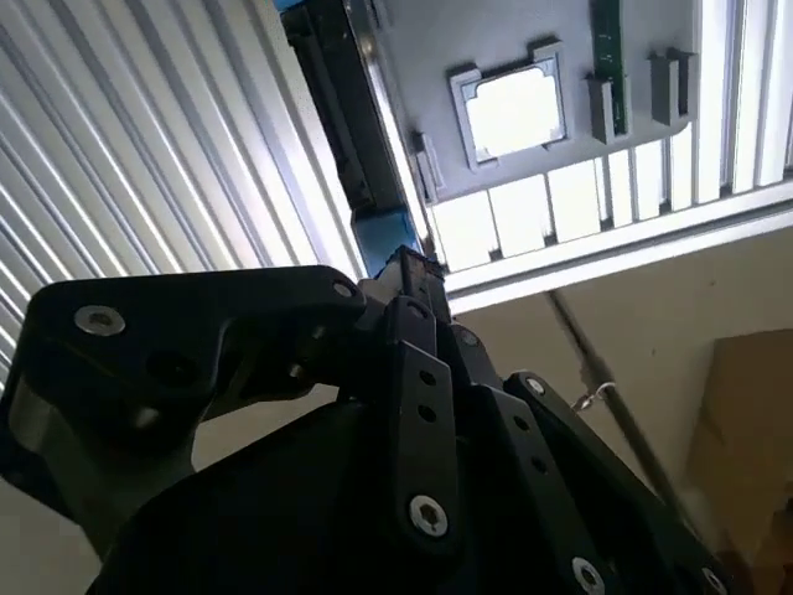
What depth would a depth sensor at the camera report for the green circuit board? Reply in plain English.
It's about 10 inches away.

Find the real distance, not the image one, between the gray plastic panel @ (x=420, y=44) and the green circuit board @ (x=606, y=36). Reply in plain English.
4 inches

